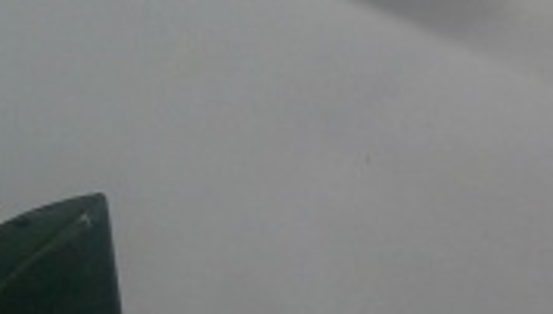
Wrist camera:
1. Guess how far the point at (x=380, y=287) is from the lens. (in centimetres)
19.0cm
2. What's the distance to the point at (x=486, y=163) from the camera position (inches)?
8.4in
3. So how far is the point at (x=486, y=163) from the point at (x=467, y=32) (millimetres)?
66mm
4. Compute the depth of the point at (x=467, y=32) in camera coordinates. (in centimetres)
25.6cm
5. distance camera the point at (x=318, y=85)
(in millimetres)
245mm
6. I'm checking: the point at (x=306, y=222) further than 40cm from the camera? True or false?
false
